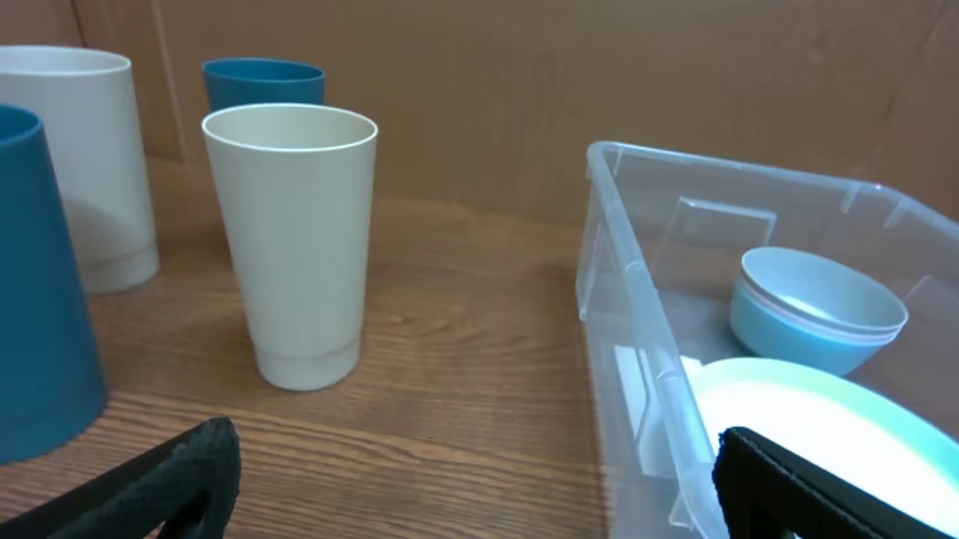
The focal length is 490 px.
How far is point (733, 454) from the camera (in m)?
0.09
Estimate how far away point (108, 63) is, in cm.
34.4
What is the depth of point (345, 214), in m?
0.26
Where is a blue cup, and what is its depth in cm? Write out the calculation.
Location: (247, 81)
Endpoints: (206, 85), (324, 78)
Apparent span = √((324 - 206)² + (85 - 78)²) = 118 px
Physical span ≈ 8.4 cm
Depth = focal length × physical span / apparent span = 490 × 8.4 / 118 = 34.9 cm
